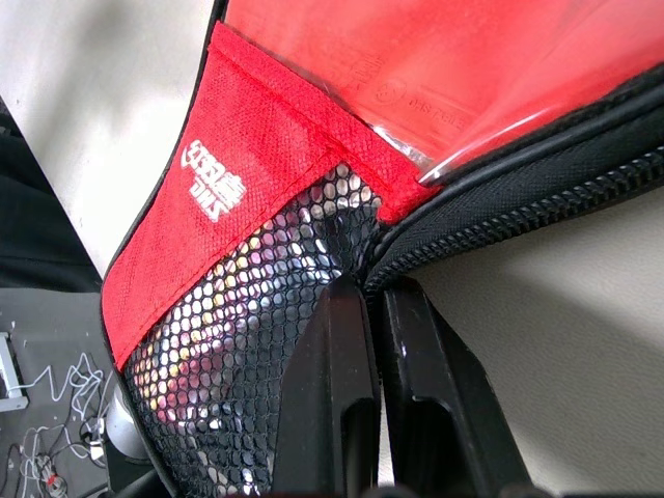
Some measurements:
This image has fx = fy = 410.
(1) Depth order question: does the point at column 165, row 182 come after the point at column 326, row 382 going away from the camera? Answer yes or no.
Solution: yes
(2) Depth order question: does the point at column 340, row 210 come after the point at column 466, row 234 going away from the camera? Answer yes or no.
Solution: yes
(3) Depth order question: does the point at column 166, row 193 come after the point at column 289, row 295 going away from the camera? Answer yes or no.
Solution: yes
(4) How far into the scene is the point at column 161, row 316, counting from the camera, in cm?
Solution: 13.2 cm
